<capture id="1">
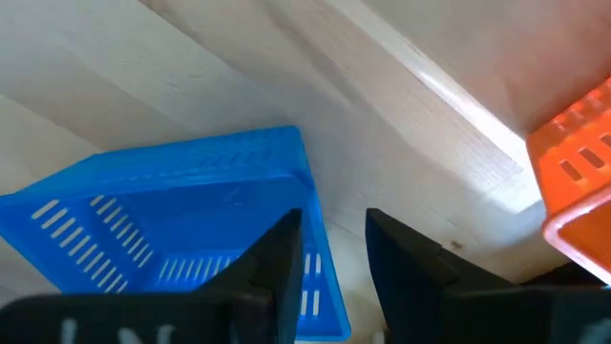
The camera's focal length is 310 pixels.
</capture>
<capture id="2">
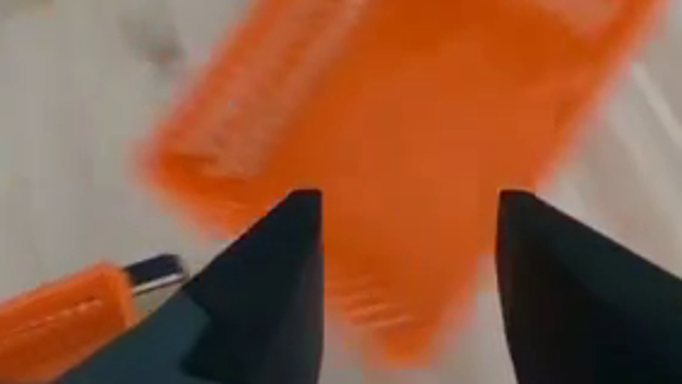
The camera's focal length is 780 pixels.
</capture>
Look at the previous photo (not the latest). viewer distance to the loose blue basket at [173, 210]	196 mm
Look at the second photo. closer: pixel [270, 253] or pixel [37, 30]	pixel [270, 253]
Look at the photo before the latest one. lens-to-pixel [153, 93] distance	152 mm
